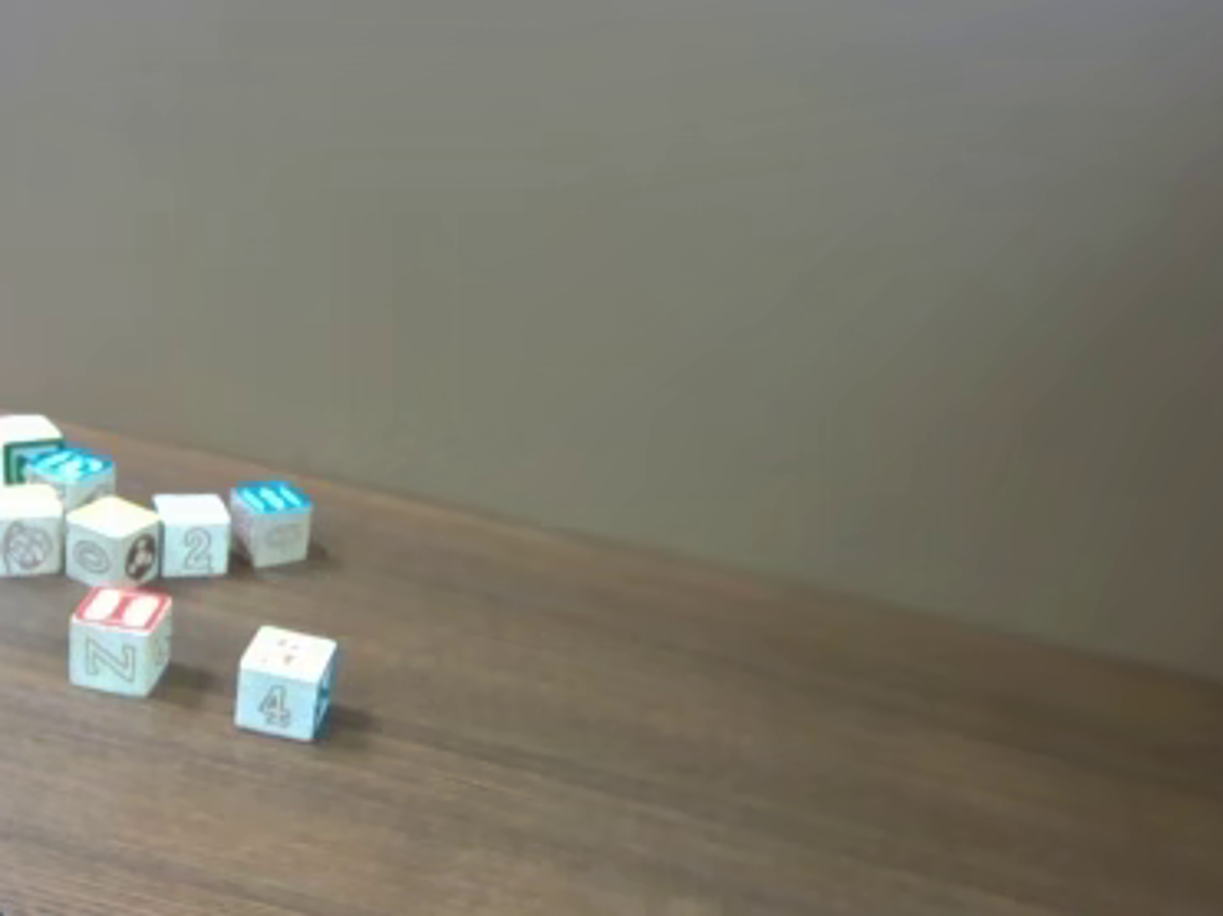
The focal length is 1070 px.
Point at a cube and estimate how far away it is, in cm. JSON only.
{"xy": [288, 663], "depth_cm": 39.8}
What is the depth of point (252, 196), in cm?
56.7
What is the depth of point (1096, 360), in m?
0.566
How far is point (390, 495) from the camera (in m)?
0.626
